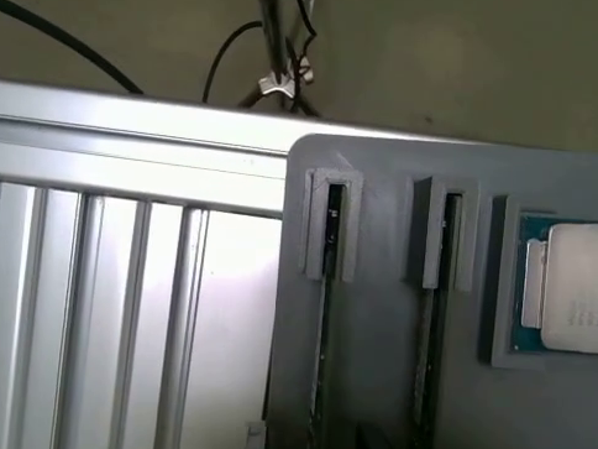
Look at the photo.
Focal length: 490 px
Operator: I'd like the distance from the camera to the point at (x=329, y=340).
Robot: 170mm
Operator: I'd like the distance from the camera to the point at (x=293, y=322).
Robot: 171mm
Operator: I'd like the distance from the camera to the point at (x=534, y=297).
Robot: 162mm
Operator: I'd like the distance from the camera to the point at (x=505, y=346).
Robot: 165mm
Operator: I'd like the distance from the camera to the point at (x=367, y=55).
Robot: 1055mm
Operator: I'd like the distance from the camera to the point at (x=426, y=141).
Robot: 175mm
